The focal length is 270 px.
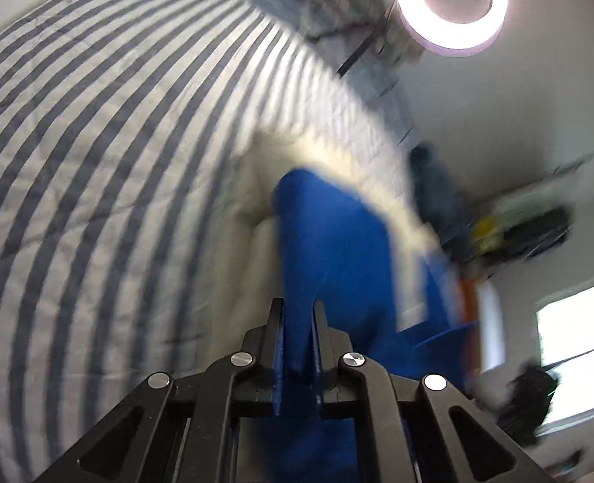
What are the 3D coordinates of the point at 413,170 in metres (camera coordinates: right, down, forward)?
(0.279, -0.171, 0.588)

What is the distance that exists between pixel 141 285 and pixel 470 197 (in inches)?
108.60

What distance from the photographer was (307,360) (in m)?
0.093

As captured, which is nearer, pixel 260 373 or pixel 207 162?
pixel 260 373

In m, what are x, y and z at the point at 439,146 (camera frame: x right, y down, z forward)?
(1.159, -0.768, 1.874)

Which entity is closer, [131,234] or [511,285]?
[131,234]

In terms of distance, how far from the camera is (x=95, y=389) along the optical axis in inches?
3.44

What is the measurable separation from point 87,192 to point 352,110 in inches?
16.84

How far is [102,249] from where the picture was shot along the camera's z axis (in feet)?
0.367

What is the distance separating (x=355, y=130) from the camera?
0.396 m

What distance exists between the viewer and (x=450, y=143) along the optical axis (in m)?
1.809

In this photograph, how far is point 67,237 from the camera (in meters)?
0.098

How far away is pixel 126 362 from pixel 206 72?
9.18 inches

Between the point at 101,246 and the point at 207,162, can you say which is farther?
the point at 207,162

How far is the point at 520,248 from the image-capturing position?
1.932m

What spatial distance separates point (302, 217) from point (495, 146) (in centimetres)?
241.3

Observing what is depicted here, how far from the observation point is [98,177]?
0.117 meters
